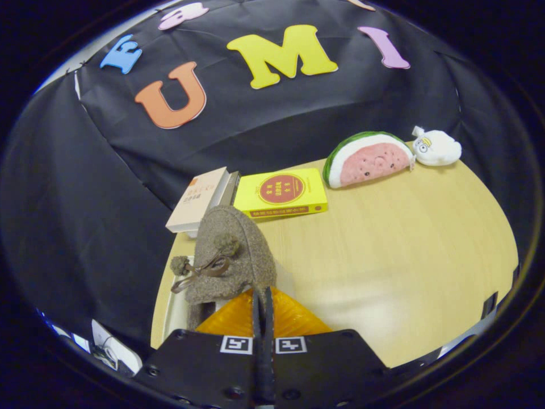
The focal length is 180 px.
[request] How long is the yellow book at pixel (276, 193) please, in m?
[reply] 0.271 meters
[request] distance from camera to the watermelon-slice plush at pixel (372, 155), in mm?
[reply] 441 millimeters
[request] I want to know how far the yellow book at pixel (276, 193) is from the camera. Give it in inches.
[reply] 21.0 inches
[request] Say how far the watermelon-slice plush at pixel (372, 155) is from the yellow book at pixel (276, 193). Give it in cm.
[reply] 31.1 centimeters
